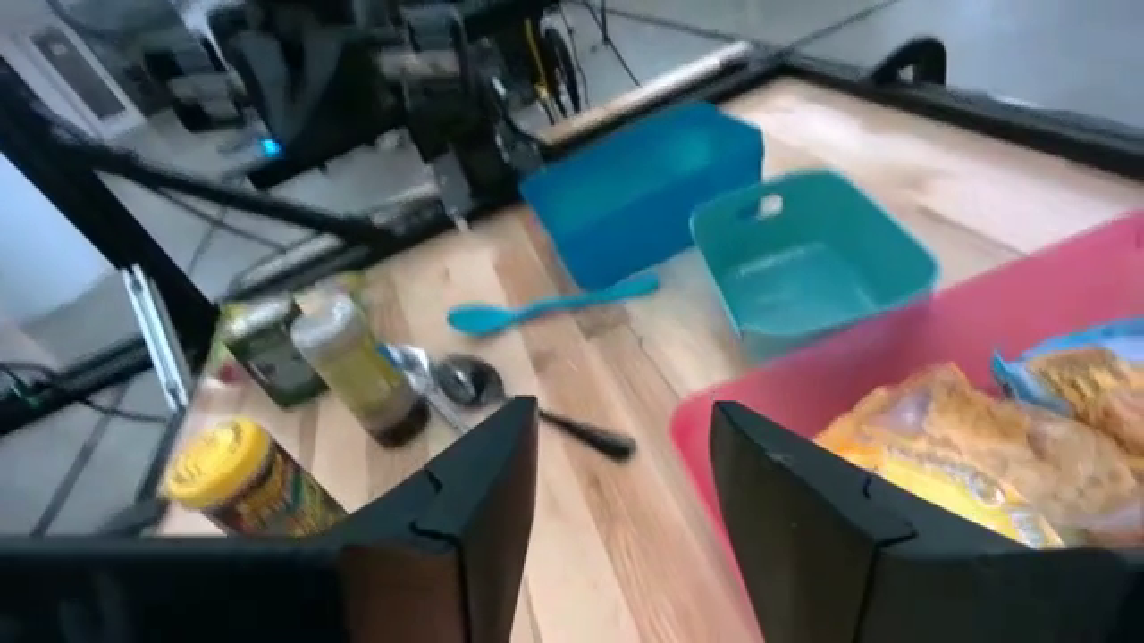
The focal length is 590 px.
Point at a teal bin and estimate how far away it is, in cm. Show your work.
Position in the image: (815, 261)
Edge pixels: (717, 288), (892, 218)
Apparent size = √((892 − 717)² + (288 − 218)²) = 188 px
True size ≈ 12.4 cm
Depth = focal length × true size / apparent size = 590 × 12.4 / 188 = 38.9 cm
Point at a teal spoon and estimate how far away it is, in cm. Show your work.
Position in the image: (478, 320)
Edge pixels: (448, 324), (656, 289)
Apparent size = √((656 − 448)² + (324 − 289)²) = 211 px
True size ≈ 17.3 cm
Depth = focal length × true size / apparent size = 590 × 17.3 / 211 = 48.4 cm
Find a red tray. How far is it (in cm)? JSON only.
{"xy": [1066, 288], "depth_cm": 27.6}
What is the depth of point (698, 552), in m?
0.282
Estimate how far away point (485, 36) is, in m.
1.049
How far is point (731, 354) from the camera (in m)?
0.375
